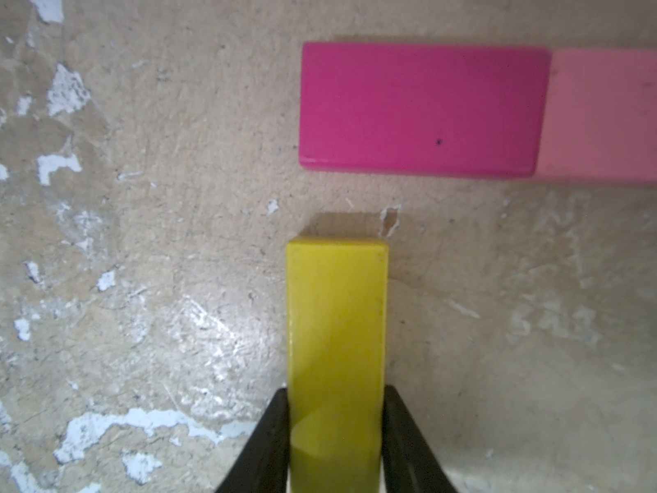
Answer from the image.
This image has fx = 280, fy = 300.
How far from the tips of my gripper is the long yellow block @ (x=336, y=271)? Tell me briefly.
approx 4.8 centimetres
Relative to the gripper, how far over to the left or right is the pink block @ (x=637, y=107)? Tell me briefly.
About 7.3 centimetres to the right, I think.
What is the projected distance from the fingertips to the pink block @ (x=637, y=107) along the approach direction? Answer in a sentence.
I'd say 1.2 centimetres.
